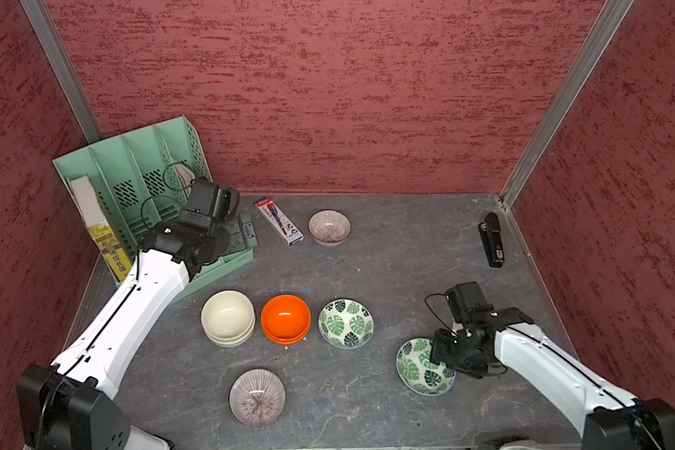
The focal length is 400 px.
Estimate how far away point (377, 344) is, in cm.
93.6
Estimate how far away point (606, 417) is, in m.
0.431
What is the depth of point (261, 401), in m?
0.840
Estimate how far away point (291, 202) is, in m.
1.221
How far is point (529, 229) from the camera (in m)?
1.180
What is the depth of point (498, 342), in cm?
60.5
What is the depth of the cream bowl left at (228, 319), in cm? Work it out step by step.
Edges: (228, 289), (228, 349)
Physical span ≈ 13.1 cm
Apparent span = 349 − 289 = 60 px
Distance = focal length × physical span / apparent span = 400 × 13.1 / 60 = 87.3 cm
